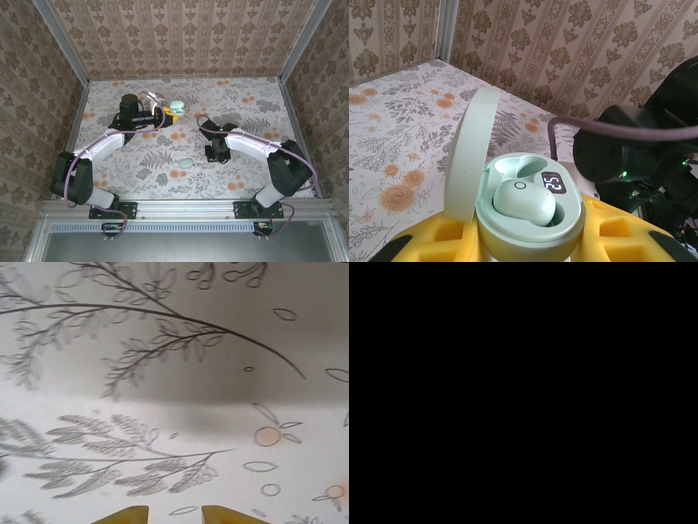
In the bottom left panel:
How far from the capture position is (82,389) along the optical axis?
12.3 centimetres

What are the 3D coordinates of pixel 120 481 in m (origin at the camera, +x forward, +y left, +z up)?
(0.138, 0.020, -0.032)

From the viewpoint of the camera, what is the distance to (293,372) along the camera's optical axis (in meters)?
0.117

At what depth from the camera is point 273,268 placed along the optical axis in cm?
10.4

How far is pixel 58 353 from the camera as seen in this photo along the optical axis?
0.385ft

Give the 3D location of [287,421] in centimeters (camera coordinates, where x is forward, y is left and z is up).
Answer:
(12.4, -3.7, -0.9)

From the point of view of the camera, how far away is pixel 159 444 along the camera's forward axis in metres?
0.130

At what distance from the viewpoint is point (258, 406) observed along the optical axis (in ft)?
0.401

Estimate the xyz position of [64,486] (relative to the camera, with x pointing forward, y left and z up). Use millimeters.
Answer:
(140, 41, -35)

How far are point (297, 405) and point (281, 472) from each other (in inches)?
1.07

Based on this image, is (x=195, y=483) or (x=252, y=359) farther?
(x=195, y=483)

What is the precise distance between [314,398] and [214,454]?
38 millimetres

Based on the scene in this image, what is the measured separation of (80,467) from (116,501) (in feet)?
0.065

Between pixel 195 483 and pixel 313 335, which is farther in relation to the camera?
pixel 195 483

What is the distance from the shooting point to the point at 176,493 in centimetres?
13.9

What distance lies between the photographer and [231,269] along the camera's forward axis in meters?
0.104

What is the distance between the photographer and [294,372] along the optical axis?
0.117 meters

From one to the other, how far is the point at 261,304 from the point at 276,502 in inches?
2.91

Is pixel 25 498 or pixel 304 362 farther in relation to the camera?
pixel 25 498

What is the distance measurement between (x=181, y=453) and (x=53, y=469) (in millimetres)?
48

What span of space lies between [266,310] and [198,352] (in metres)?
0.024
